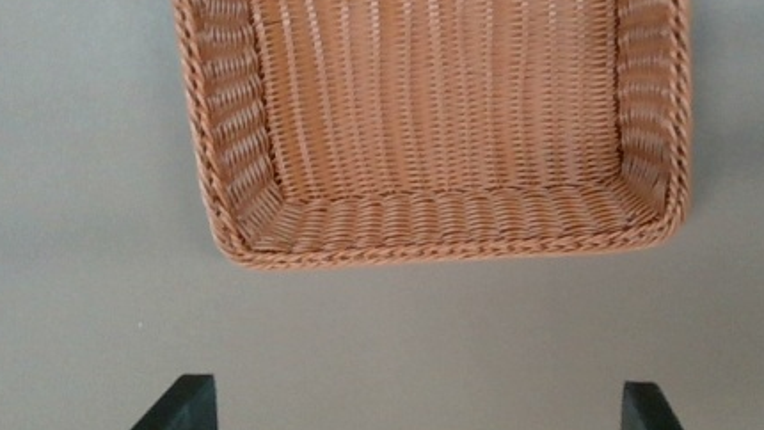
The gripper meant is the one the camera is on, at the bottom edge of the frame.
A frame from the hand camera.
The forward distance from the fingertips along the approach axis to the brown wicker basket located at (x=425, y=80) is 37.5 centimeters.
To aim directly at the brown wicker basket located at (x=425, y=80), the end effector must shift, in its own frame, up.
